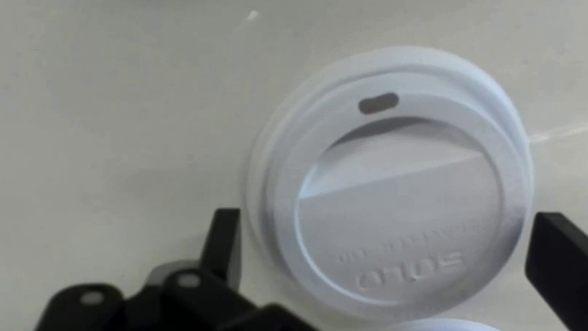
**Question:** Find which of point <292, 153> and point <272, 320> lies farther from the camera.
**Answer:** point <292, 153>

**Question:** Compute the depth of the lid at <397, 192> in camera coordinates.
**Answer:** approx. 16.5cm

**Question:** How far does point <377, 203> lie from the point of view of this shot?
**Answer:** approx. 16.6cm

